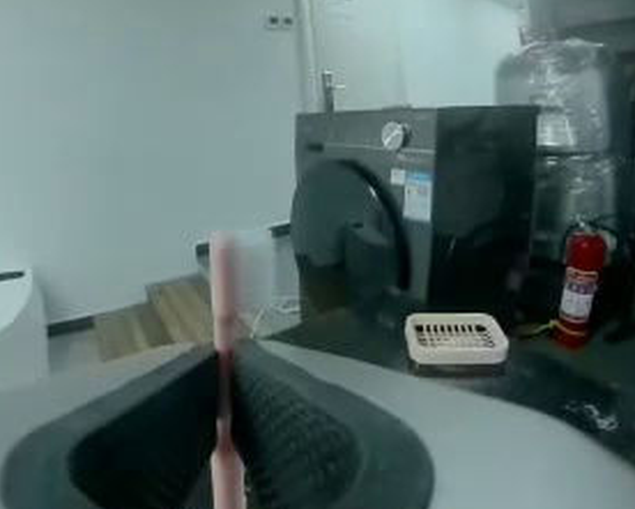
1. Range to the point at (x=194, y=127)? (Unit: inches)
72.1 in
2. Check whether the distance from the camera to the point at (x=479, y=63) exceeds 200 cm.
yes
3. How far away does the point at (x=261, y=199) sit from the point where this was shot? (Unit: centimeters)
225.3 cm
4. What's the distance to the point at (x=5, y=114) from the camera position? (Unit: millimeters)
1175 mm
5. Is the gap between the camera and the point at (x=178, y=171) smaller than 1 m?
no
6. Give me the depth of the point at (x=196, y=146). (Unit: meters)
1.872 m
